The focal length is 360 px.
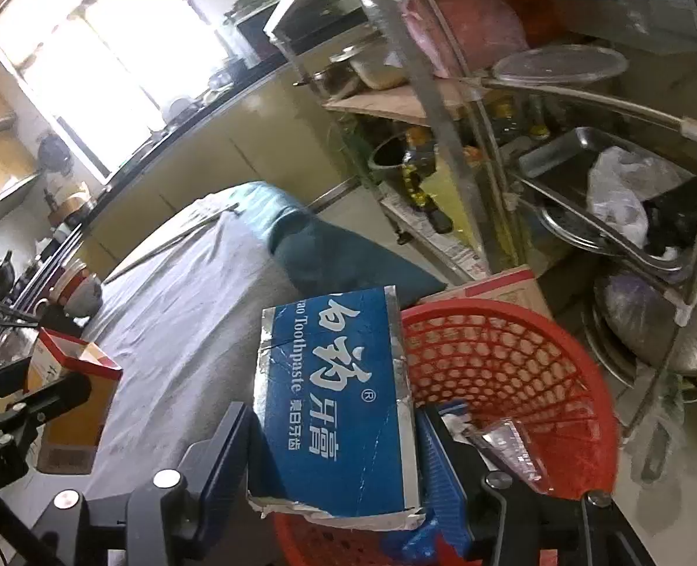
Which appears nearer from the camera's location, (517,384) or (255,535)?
(255,535)

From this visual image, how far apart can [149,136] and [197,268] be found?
1.967 metres

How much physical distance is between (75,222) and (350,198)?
156.8cm

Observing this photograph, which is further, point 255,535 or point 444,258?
point 444,258

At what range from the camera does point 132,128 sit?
1.817 meters

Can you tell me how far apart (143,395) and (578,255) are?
83.5 cm

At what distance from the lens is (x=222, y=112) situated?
1435mm

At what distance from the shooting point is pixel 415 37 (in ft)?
1.605

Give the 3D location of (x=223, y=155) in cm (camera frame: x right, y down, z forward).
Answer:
(-57.1, -60.4, 153.0)

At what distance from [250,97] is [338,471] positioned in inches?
66.02

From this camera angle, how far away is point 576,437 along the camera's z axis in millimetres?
198

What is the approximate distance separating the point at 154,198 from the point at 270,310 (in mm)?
1696

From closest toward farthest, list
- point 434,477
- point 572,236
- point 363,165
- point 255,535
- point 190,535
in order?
point 190,535 → point 434,477 → point 255,535 → point 572,236 → point 363,165

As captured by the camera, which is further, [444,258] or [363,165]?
[363,165]

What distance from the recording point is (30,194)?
5.334 feet

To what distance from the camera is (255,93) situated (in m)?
1.435

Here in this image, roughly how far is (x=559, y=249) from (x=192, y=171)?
1.519 metres

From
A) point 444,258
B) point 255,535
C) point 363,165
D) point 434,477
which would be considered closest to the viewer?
point 434,477

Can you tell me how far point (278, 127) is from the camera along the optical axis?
1.543m

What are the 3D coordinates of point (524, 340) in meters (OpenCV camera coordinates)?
(0.133, 0.040, 0.244)

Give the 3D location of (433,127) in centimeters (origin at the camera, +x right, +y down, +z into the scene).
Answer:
(12.3, -22.5, 47.3)

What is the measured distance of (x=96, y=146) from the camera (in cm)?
178.3

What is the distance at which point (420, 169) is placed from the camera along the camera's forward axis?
0.797m
